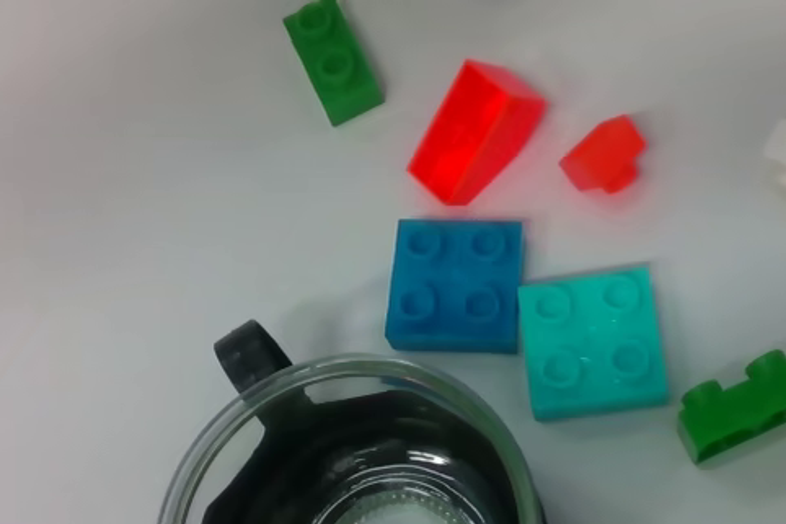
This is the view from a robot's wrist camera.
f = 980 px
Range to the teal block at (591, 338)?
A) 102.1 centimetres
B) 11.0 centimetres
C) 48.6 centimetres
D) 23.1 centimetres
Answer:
D)
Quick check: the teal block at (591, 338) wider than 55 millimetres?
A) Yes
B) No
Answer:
B)
